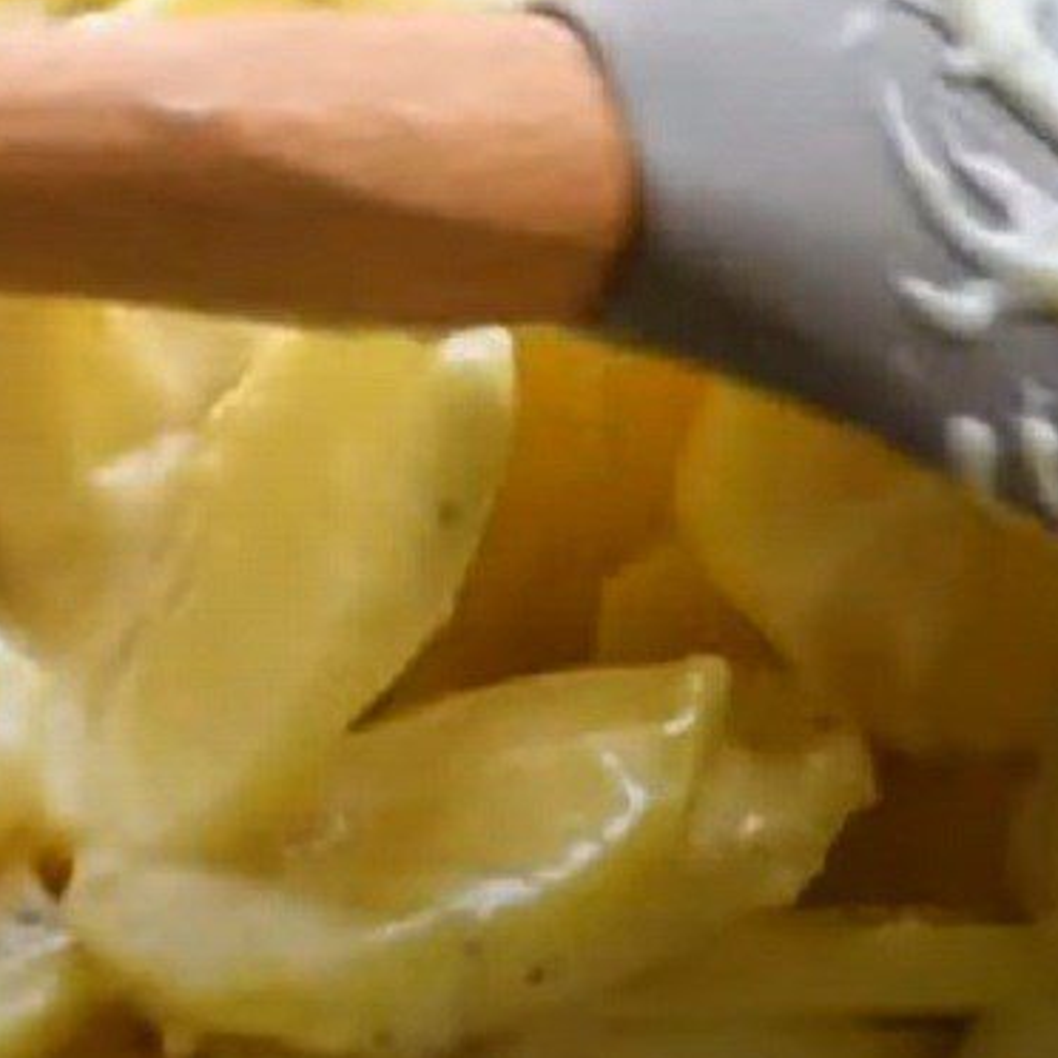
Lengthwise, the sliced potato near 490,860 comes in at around 48mm.
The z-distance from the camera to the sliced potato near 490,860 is 331mm.
